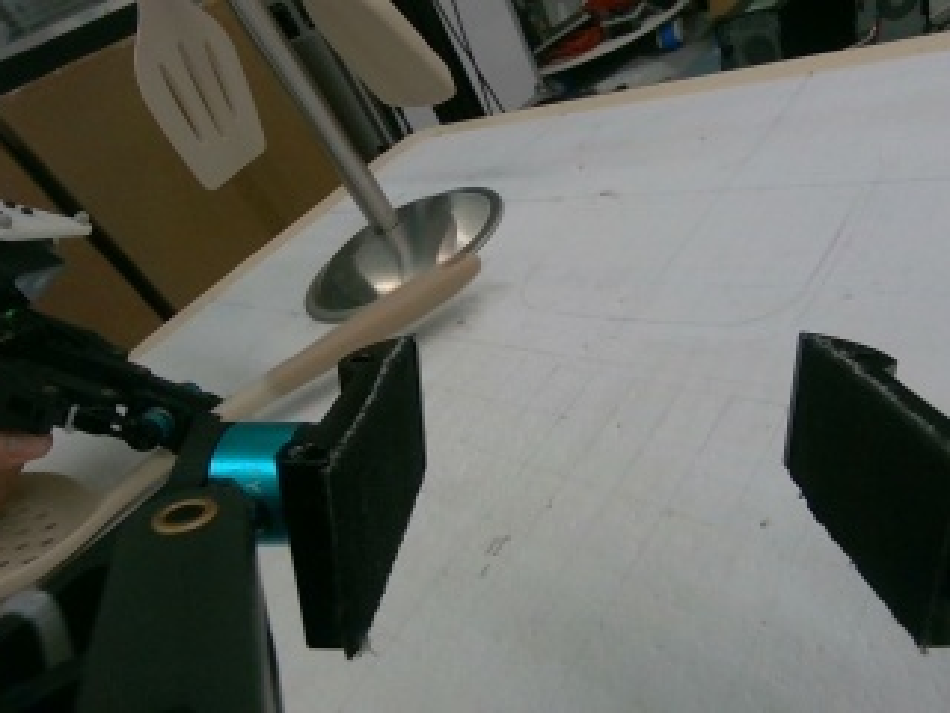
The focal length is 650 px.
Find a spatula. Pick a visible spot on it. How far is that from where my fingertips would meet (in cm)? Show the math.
Where the fingertips would meet: at (592, 392), depth ≈ 11.2 cm
Spatula: at (188, 66), depth ≈ 37.1 cm
Ahead = object depth - fingertip depth = 37.1 - 11.2 = 25.9 cm
Right of the fingertips ≈ -21.3 cm
Down from the fingertips ≈ -17.3 cm
Straight-line distance = sqrt(ahead^2 + right^2 + down^2) = sqrt(25.9^2 + (-21.3)^2 + (-17.3)^2) = 37.7 cm
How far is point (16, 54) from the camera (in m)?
1.560
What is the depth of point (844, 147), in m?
0.305
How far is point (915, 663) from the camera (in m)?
0.137
